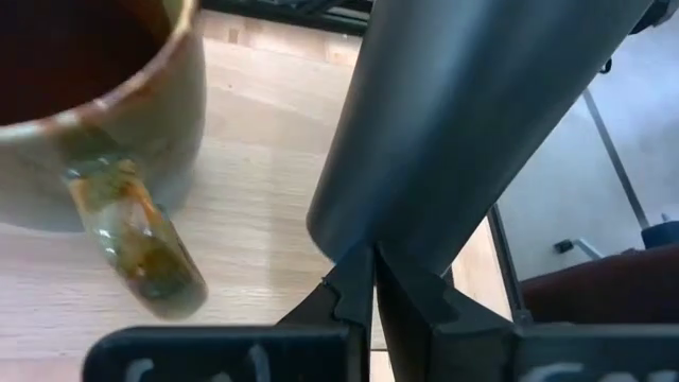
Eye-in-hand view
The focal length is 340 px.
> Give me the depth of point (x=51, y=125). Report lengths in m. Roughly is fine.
That's 0.07 m.
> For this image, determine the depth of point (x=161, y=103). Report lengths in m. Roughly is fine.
Its depth is about 0.09 m.
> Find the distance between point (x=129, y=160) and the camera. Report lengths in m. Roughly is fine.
The depth is 0.09 m.
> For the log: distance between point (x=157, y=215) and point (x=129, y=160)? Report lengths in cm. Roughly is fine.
I'd say 2 cm.
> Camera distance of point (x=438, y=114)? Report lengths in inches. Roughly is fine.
The depth is 3 in.
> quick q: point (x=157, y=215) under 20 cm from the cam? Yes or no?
yes
